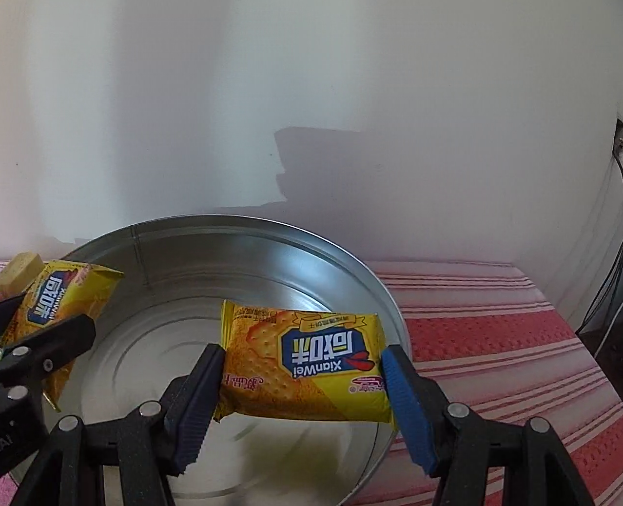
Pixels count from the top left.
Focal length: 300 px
Q: Relative to the camera, is the surface at [521, 157] nearer than the surface at [171, 416]?
A: no
Q: Relative to the camera, is the surface at [232, 452] nearer than the surface at [89, 81]?
A: yes
Q: Report the point-to-point distance between the surface at [171, 416] and the surface at [89, 81]. Use inches.
A: 13.1
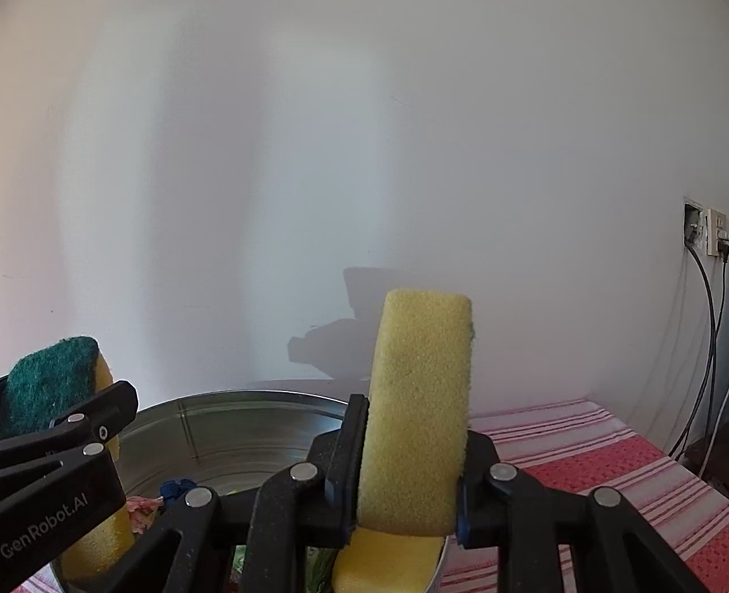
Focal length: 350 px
Q: Relative to the camera, is the surface at [123, 209] nearer than the surface at [314, 501]?
A: no
Q: Relative to the camera, is the surface at [643, 270] nearer than the surface at [585, 534]?
A: no
Q: Report the point-to-point distance between the surface at [492, 145] and the surface at [643, 270]. Use inches.
A: 15.1
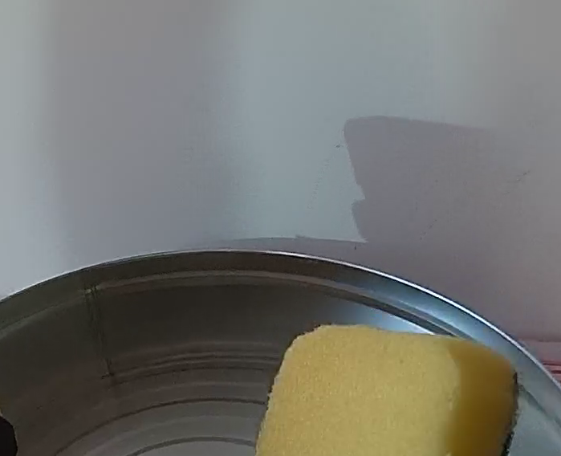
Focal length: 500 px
Q: Relative to the camera, is the surface at [427, 405] nearer than the surface at [374, 219]?
A: yes
Q: Report the point-to-point distance between the surface at [177, 189] and the surface at [427, 405]. Use inches.
A: 9.0
